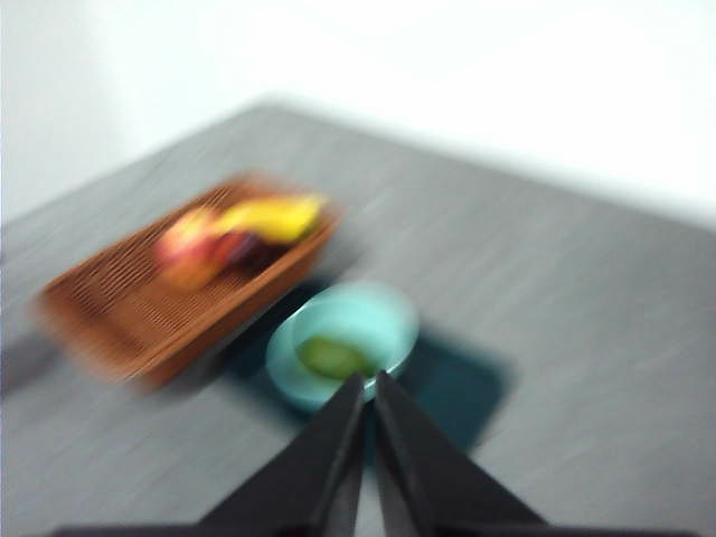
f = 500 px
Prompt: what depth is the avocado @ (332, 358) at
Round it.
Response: Around 45 centimetres.

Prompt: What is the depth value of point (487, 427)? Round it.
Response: It's about 45 centimetres away.

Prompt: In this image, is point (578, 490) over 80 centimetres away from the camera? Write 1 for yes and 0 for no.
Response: 0

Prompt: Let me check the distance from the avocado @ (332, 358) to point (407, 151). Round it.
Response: 49 centimetres or so.

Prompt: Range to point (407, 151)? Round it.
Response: That's 84 centimetres.

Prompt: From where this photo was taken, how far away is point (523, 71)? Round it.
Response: Roughly 70 centimetres.

